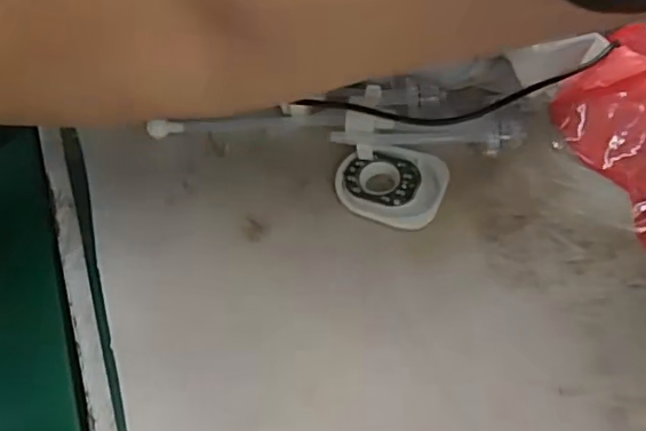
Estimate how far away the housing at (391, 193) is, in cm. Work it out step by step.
Edge pixels: (333, 186), (448, 186)
Physical size ≈ 6.2 cm
Size in the image = 448 - 333 = 115 px
Focal length ≈ 640 px
Distance from the camera = focal length · physical size / size in the image = 640 · 6.2 / 115 = 34.5 cm
